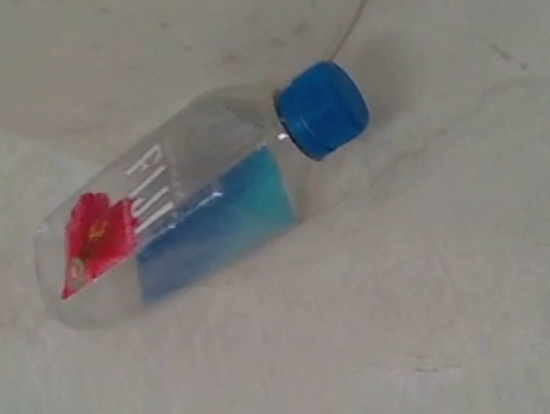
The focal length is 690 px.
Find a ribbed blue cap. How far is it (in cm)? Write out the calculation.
Position in the image: (324, 113)
Edge pixels: (288, 132), (356, 86)
Size in pixels = sqrt((356 - 288)**2 + (132 - 86)**2) = 82 px
Real size ~ 3.0 cm
Depth = focal length * real size / size in pixels = 690 * 3.0 / 82 = 25.2 cm
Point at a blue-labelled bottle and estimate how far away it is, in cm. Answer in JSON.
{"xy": [207, 188], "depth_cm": 25.2}
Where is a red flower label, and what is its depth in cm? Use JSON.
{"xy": [102, 227], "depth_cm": 27.9}
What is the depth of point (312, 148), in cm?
24.8
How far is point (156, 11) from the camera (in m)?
0.235
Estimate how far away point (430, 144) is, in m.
0.254
